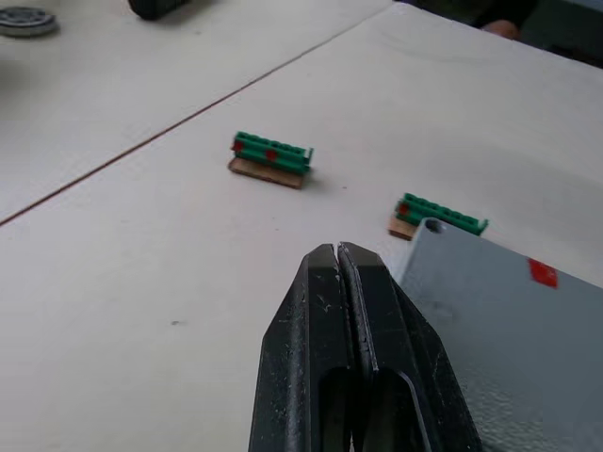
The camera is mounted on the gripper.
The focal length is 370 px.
deeper object, the surface at (340, 185) vs the surface at (136, 266): surface at (340, 185)
the surface at (469, 293) depth estimate (meters): 0.12
the surface at (443, 308) camera distance (meters): 0.12
direct distance the surface at (340, 185)–the surface at (136, 266) (meters): 0.13
the surface at (366, 158) camera depth (meters): 0.26
depth order the surface at (249, 116) vs the surface at (524, 431) - farther: surface at (249, 116)
